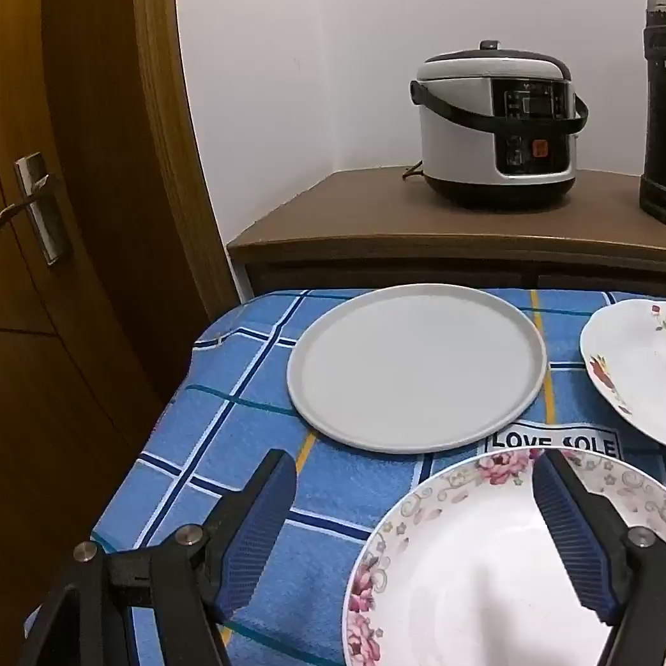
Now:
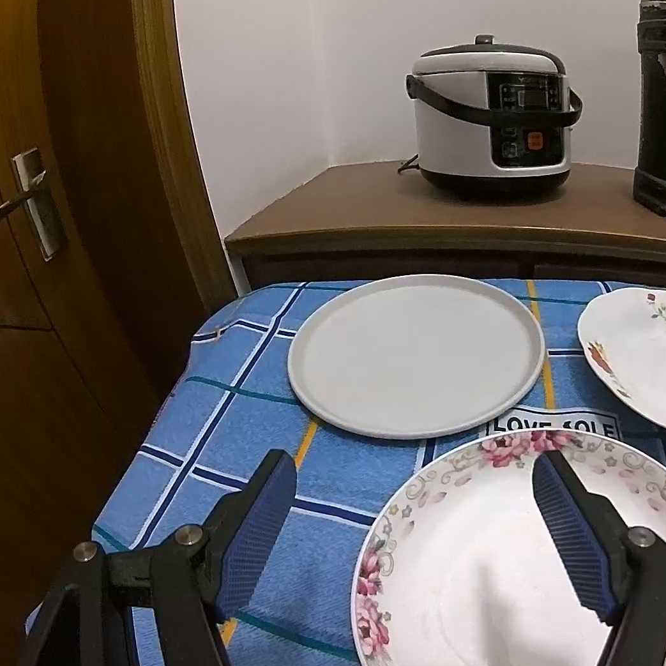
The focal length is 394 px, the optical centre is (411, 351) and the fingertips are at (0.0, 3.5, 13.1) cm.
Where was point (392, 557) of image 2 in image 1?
[385, 574]
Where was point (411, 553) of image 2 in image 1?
[405, 570]
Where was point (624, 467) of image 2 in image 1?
[623, 486]
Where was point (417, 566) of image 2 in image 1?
[411, 583]
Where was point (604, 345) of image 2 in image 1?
[606, 358]
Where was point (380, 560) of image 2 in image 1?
[373, 577]
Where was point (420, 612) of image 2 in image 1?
[413, 628]
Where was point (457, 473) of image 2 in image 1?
[453, 490]
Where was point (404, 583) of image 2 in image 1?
[397, 600]
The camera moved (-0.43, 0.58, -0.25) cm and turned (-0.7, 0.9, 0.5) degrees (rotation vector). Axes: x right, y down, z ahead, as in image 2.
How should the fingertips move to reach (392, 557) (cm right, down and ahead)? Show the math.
In image 1: (385, 574)
Lens distortion: large, but it mostly cancels out here
Corrected for the turn = (385, 574) rotated by (0.7, -0.9, -0.5) degrees = (381, 568)
Parallax in x = 381 - 392 = -11 px
Pixels from centre = 381 - 411 = -30 px
Depth = (focal length × move right - pixels from centre × move ahead) / parallax = (394 × (-0.43) - (-30) × (-0.25)) / (-11) = (-169.42 - 7.5) / (-11) = -176.92 / (-11) = 16.1 cm
Right of the camera ≈ -0.9 cm
Down from the camera ≈ 9.4 cm
Offset = (right, down, depth) - fingertips = (-0.9, 9.4, 16.1) - (0.0, 3.5, 13.1) = (-0.9, 5.9, 3.0) cm
Would the fingertips close on that exact spot? no
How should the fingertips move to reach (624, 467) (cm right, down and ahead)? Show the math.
In image 1: (623, 486)
Lens distortion: too large to triangulate
Estimated depth ≈ 18.5 cm
Right of the camera ≈ 11.6 cm
Down from the camera ≈ 6.3 cm
Offset = (right, down, depth) - fingertips = (11.6, 6.3, 18.5) - (0.0, 3.5, 13.1) = (11.6, 2.8, 5.4) cm
Would the fingertips close on that exact spot? no
